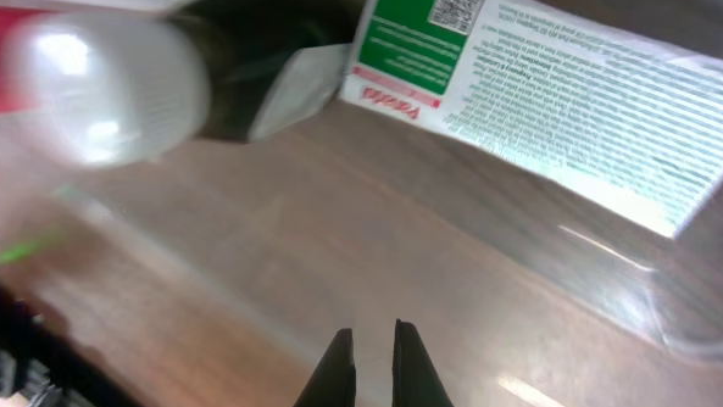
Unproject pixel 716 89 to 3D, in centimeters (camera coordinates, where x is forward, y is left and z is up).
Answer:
(11.3, -10.2, 3.3)

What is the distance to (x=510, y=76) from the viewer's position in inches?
5.02

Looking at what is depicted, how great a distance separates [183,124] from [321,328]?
16.9 cm

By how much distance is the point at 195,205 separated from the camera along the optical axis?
0.764 feet

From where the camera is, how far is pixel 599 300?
0.176 meters

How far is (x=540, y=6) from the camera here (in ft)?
0.396

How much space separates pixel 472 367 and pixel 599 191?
0.122 meters

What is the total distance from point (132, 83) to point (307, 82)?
0.063m

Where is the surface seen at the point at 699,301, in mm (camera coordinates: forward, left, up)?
(162, -139, -41)

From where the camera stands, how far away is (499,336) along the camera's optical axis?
19.8cm

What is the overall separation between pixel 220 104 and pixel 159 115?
1.9 cm

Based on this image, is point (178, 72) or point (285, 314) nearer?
point (178, 72)

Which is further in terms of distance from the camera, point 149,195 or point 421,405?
point 149,195

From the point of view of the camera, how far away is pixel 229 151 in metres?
0.212

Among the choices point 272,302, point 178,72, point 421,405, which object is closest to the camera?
point 421,405

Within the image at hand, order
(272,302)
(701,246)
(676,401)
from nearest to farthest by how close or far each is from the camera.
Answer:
(701,246) → (676,401) → (272,302)

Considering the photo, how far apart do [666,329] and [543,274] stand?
0.055 meters

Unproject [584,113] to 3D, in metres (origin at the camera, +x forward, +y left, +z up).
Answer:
(0.124, -0.070, 0.028)

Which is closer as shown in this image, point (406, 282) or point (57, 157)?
point (406, 282)

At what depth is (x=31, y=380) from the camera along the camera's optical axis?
329 mm

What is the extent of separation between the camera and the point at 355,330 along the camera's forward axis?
0.226m

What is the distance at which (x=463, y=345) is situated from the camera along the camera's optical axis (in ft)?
0.677

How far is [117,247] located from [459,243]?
9.03 inches
